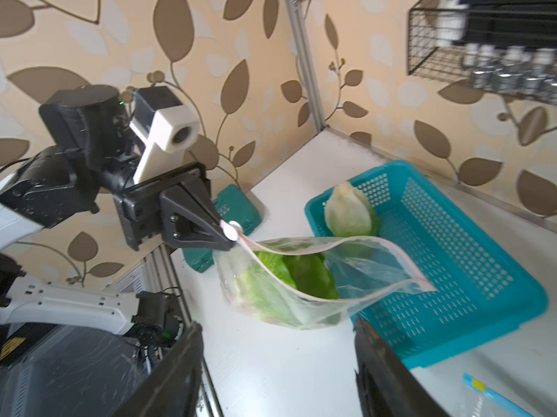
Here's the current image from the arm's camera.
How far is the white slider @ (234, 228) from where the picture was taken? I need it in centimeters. about 22.9cm
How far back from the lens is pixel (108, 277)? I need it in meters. about 0.785m
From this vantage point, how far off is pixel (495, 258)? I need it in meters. about 0.393m
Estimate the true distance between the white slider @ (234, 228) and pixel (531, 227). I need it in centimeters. about 60.5cm
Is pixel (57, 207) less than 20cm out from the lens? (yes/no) no
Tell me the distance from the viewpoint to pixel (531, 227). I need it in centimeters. about 47.9cm
